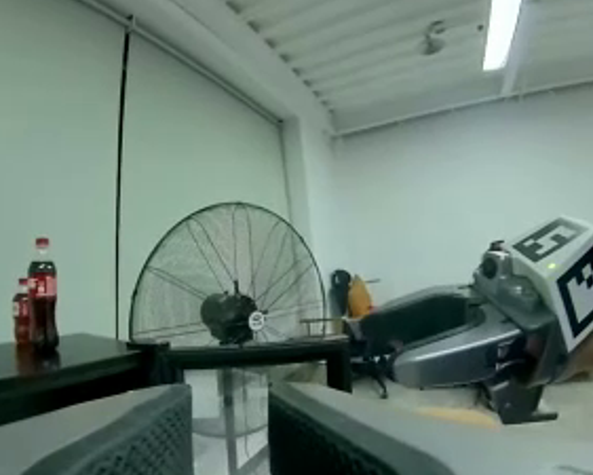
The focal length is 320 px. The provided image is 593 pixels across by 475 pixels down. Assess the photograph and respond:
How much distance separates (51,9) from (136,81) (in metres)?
0.538

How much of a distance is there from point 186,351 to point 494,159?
11.500 feet

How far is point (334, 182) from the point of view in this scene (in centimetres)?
350.4

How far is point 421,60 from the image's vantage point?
2.654 m

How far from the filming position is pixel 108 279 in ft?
3.883

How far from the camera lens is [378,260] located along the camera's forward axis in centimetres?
338.4

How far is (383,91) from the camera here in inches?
124.30

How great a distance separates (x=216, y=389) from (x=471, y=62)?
3412 millimetres

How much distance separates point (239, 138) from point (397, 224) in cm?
194.7

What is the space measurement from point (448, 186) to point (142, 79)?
297.6 cm

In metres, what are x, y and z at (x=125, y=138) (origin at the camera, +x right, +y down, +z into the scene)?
(-0.791, -0.473, 1.310)

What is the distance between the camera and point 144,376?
1.850 ft

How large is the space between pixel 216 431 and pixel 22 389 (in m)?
0.376

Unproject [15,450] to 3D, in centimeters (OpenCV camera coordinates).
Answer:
(-6.5, 5.4, 5.0)

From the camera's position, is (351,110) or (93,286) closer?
(93,286)

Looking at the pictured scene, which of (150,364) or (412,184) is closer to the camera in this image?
(150,364)

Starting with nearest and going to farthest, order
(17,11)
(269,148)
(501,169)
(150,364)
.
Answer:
(150,364) → (17,11) → (269,148) → (501,169)

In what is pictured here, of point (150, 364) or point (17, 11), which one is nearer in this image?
point (150, 364)

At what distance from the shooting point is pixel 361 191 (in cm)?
352.0

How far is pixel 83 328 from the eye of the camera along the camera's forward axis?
104.9 centimetres

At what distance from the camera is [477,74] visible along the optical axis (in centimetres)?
291.0

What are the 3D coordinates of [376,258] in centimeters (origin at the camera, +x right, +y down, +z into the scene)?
(85.1, 22.3, 339.5)

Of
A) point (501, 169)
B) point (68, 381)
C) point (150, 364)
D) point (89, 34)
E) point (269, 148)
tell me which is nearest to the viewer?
point (68, 381)
